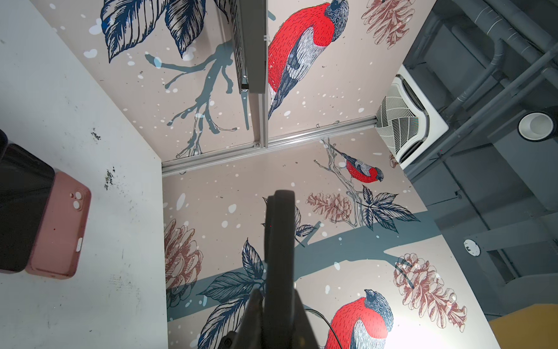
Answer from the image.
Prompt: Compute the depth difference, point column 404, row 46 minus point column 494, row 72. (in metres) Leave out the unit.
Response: -0.904

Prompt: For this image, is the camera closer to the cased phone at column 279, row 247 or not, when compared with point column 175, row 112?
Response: Yep.

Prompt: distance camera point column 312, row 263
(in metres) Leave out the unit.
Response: 0.730

